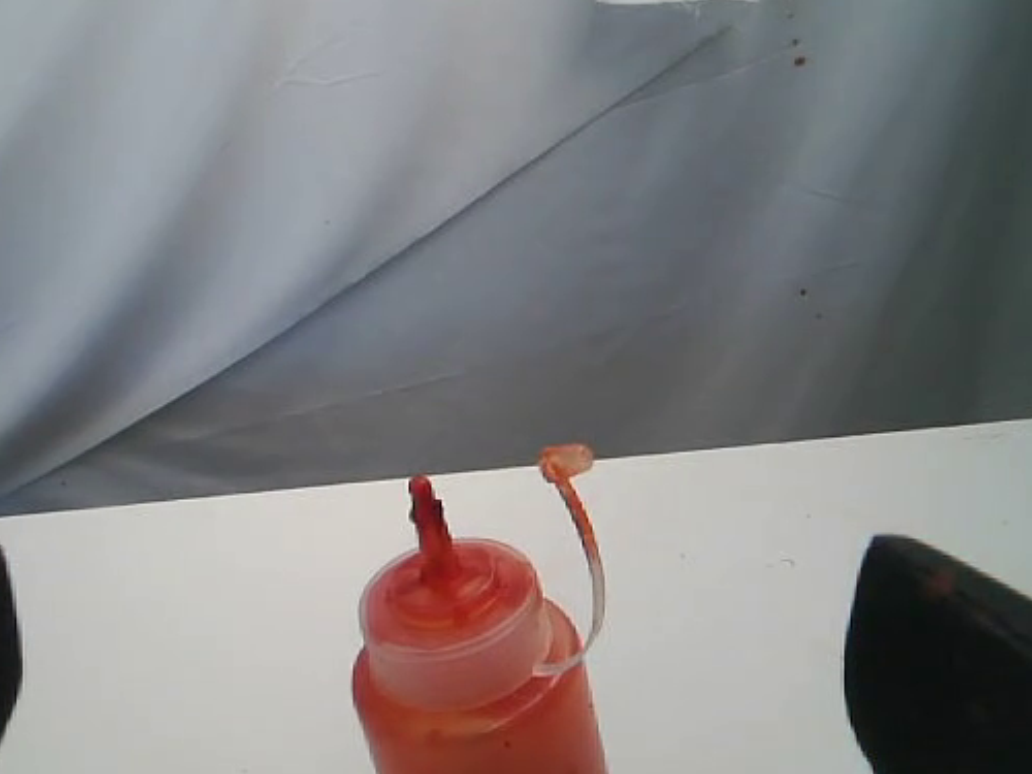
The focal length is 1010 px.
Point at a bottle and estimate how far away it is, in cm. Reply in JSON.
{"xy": [467, 682], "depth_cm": 27.9}
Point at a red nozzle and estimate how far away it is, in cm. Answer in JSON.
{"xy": [426, 510], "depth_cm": 28.8}
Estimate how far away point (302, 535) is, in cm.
68.2
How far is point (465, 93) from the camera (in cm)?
108.1
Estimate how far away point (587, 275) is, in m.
1.154
